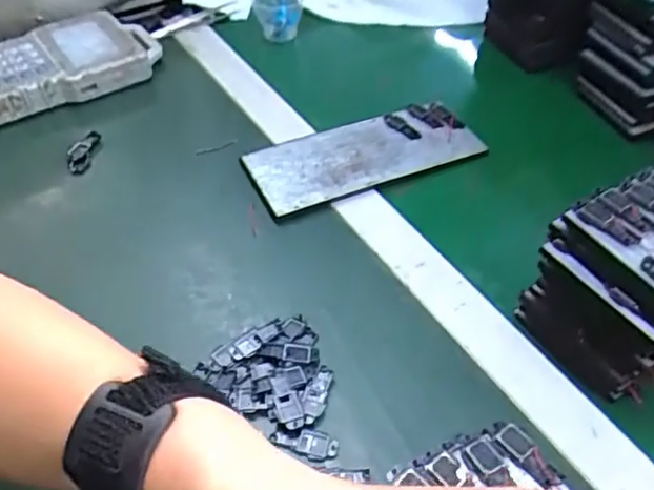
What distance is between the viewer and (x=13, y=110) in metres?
0.549

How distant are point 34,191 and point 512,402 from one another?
15.80 inches

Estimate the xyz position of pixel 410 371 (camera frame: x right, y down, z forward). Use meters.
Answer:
(0.053, 0.080, 0.397)

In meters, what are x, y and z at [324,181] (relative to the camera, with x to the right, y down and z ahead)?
(-0.002, -0.051, 0.506)

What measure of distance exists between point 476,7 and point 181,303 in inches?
22.95

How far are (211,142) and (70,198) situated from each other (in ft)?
0.406

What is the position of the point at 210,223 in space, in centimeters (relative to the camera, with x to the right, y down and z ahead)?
(-8.9, -1.7, 48.1)

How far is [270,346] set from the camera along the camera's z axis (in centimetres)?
40.6

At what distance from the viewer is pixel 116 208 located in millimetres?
507

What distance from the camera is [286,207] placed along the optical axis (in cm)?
48.7

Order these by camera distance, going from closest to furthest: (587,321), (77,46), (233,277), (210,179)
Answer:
(587,321)
(233,277)
(210,179)
(77,46)

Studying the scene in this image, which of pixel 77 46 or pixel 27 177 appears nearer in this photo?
pixel 27 177

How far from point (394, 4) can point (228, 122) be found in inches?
13.00

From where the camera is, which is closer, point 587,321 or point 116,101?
point 587,321

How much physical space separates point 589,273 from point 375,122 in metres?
0.260

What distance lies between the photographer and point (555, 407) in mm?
385

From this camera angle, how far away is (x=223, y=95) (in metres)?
0.596

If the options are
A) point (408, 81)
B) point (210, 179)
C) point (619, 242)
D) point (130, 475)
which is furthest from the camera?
point (408, 81)

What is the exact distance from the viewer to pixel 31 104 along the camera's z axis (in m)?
0.555

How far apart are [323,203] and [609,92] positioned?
302 millimetres

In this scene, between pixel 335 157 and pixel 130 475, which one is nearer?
pixel 130 475

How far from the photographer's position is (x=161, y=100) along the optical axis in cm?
58.6

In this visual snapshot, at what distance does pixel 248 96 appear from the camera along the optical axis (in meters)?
0.642
